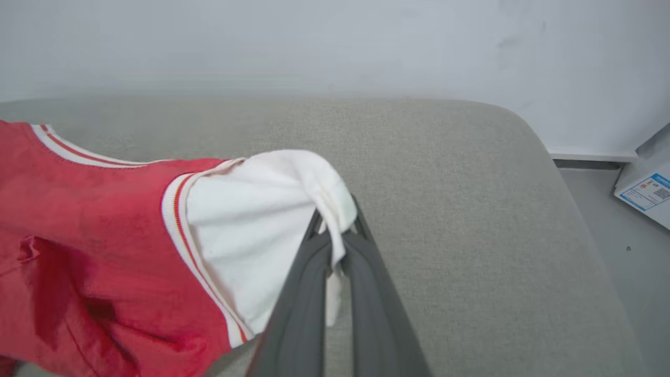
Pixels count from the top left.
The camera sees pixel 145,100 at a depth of 0.42 metres.
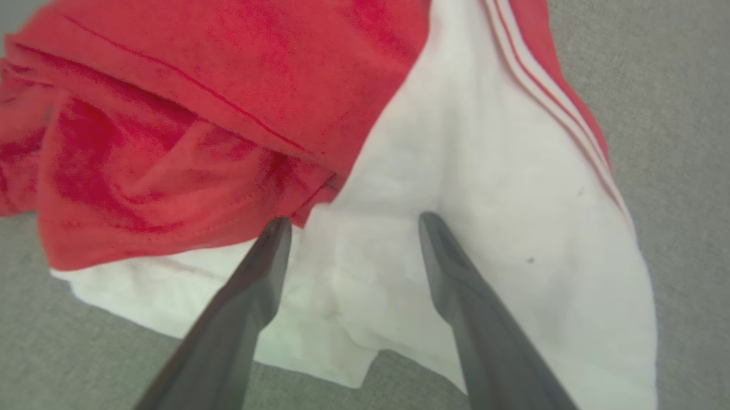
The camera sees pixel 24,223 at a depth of 0.14 metres.
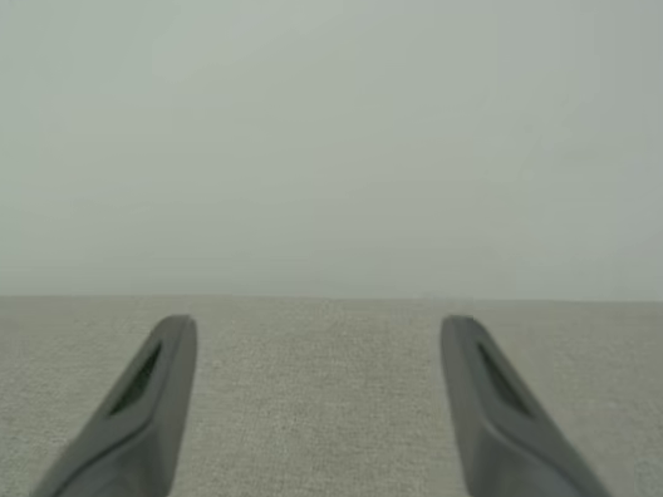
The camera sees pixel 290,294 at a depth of 0.70 metres.
